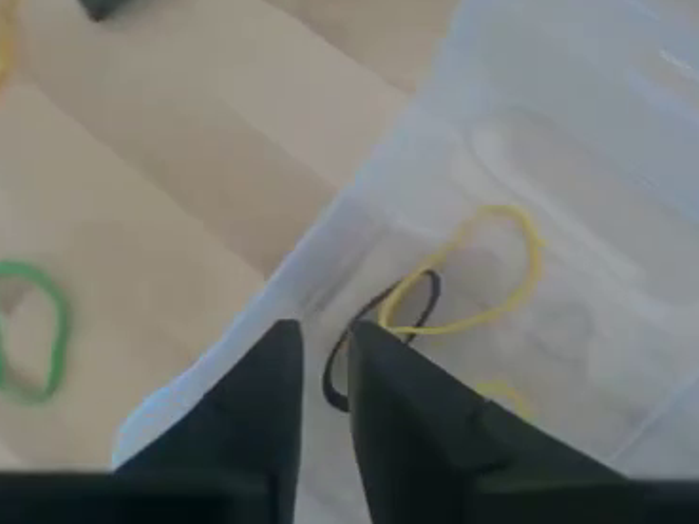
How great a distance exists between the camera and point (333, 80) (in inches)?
10.02

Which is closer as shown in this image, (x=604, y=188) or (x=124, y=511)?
(x=124, y=511)

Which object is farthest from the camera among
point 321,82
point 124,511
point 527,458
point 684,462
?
point 321,82

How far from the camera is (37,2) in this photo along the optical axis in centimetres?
27.8

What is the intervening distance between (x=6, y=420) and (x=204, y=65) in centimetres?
18.7

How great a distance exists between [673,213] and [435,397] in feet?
0.62

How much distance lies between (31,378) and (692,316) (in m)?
0.27

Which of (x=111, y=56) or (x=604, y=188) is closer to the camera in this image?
(x=604, y=188)

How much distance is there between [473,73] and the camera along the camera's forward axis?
246 millimetres

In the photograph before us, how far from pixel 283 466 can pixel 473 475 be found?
20 millimetres

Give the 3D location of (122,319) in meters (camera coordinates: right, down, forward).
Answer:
(-0.100, 0.026, 0.264)

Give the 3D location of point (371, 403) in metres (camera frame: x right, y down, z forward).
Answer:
(0.003, 0.020, 0.090)

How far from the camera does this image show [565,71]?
9.51 inches

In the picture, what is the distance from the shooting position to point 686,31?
0.775 ft

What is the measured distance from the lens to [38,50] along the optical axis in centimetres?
27.7

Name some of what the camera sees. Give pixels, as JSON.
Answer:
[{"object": "yellow band", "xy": [491, 274]}, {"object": "dark band", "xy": [403, 312]}]

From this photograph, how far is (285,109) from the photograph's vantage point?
10.12 inches

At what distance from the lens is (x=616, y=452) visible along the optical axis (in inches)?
9.18
